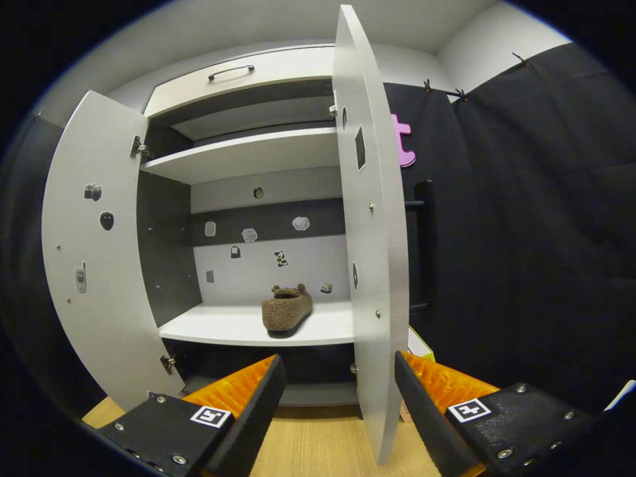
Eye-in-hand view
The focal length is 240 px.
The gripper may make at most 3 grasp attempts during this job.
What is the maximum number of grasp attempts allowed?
At most 3 grasp attempts are allowed.

From where this photo was taken, how far away is the spot at pixel (x=480, y=97) in mm? No need to be exact. Number only.
771

Compared with the shoe cabinet at (x=260, y=160), is the spot at pixel (x=388, y=257) farther from the camera?
No

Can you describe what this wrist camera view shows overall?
A white cabinet stands with its two tall doors open, showing shelves with a fuzzy brown object on one of them. Small stickers dot the doors and back panel, and dark cloth hangs around the cabinet. Two gripper fingers with orange parts and black-and-white markers reach in from the bottom of the view.

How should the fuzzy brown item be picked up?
Grip it gently around its sides.

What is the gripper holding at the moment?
Nothing; it looks empty.

